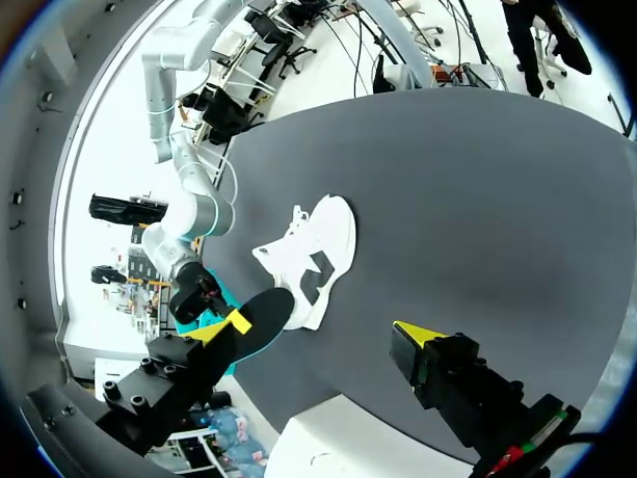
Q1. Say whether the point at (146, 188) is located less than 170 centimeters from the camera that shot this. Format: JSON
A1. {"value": false}

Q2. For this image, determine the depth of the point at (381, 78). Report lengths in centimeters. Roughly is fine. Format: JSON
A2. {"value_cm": 84}

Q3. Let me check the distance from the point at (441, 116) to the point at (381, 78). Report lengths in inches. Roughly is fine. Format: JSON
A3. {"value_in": 30}

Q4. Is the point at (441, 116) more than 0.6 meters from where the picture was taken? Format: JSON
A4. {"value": false}

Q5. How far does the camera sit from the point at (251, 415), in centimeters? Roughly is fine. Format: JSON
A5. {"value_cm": 176}

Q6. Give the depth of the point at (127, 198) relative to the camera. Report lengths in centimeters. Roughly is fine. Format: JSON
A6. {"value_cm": 214}

